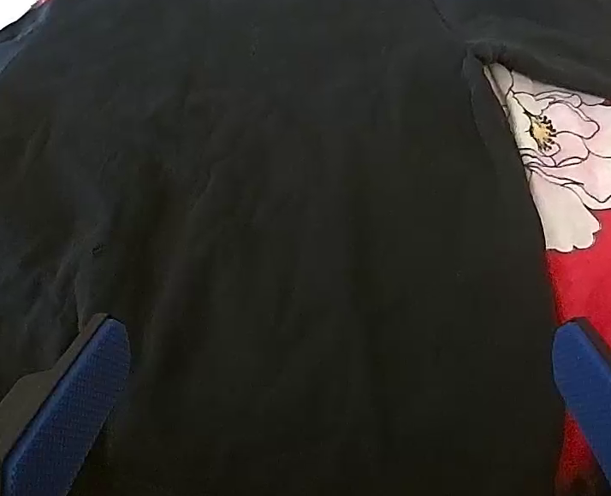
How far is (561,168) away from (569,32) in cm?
12.7

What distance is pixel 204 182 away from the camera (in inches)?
11.49

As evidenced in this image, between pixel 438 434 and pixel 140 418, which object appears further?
pixel 140 418

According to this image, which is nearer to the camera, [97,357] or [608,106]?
[97,357]

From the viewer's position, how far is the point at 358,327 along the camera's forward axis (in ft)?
0.76

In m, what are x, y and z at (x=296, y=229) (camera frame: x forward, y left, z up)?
(0.264, 0.005, 0.009)

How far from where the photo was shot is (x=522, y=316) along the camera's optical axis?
21.6cm

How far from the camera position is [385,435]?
209 mm

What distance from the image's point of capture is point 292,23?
357 mm

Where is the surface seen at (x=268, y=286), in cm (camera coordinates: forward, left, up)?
(25.1, 1.8, -1.9)

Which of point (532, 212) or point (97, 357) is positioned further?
point (532, 212)

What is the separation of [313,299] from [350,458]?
75 millimetres

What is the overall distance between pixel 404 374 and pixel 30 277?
21.1 cm

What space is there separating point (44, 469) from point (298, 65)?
11.86 inches

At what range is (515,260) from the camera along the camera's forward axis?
0.746 feet

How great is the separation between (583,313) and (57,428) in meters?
0.21

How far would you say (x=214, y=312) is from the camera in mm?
249

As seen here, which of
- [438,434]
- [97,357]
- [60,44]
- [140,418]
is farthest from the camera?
[60,44]

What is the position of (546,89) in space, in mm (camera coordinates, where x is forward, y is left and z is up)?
(288, -149, 95)

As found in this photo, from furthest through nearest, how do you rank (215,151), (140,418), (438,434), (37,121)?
(37,121), (215,151), (140,418), (438,434)

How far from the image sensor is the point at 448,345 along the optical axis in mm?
220

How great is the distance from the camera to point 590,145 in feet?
0.86
